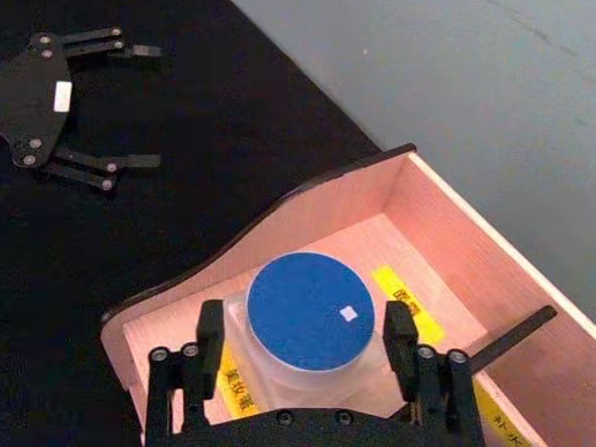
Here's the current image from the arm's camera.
Q: Would the blue lid go between two walls 10 centimetres apart?
A: Yes.
Q: Give the depth of the blue lid relative to the camera. Round it.
A: Roughly 18 centimetres.
